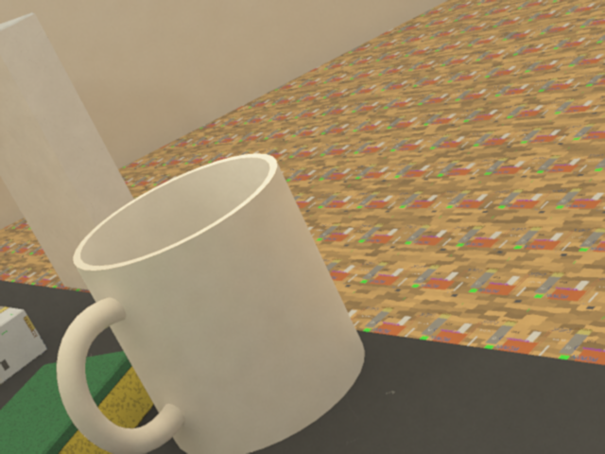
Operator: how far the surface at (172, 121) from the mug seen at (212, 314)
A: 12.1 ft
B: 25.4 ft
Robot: A
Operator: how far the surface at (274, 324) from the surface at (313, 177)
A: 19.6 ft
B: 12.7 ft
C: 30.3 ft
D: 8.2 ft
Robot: D
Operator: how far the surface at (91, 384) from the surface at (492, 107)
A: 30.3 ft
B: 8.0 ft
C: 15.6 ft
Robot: B
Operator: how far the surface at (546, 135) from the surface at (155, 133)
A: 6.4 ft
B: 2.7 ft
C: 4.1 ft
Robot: A
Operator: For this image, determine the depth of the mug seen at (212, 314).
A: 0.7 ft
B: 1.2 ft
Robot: B
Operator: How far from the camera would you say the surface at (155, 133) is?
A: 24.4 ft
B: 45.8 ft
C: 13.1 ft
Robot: C
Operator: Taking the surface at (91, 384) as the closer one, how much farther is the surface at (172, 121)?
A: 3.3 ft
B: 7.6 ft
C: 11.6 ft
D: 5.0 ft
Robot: C
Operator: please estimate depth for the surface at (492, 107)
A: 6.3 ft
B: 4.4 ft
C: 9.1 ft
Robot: C
